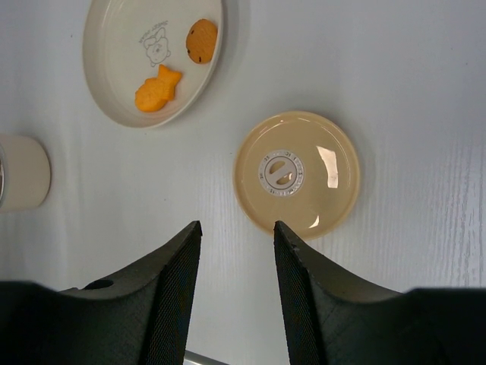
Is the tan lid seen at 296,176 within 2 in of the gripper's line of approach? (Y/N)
N.

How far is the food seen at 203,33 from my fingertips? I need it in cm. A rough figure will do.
23 cm.

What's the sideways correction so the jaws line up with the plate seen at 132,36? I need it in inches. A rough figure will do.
Best guess: 5 in left.

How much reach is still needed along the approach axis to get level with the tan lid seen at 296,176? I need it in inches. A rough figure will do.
About 4 in.

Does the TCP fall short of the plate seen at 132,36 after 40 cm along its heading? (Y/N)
N.

